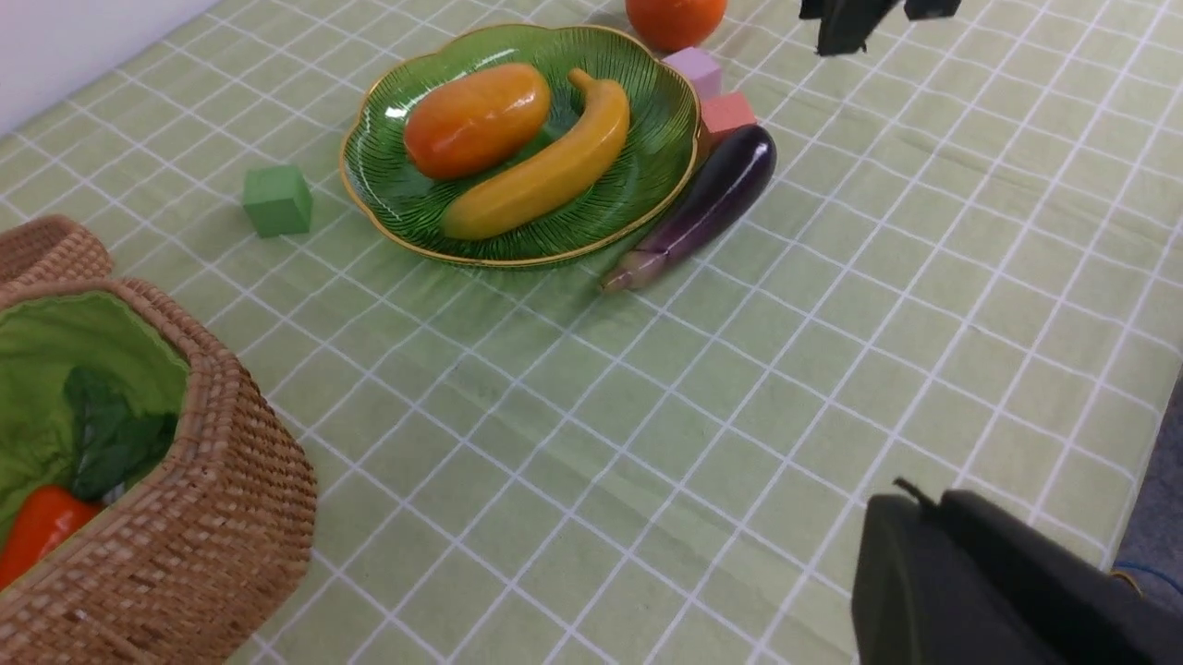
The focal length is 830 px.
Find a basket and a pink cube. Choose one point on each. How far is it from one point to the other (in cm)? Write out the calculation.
Basket: pixel (158, 589), depth: about 34.6 cm
Pink cube: pixel (688, 61), depth: about 60.5 cm
Gap across the image: about 39.2 cm
Depth gap = 60.5 - 34.6 = 25.9 cm
Straight-line distance = sqrt(gap across the image^2 + depth gap^2) = sqrt(39.2^2 + 25.9^2) = 47.0 cm
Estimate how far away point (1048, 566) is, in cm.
9.4
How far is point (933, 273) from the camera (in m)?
0.55
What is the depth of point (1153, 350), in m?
0.50
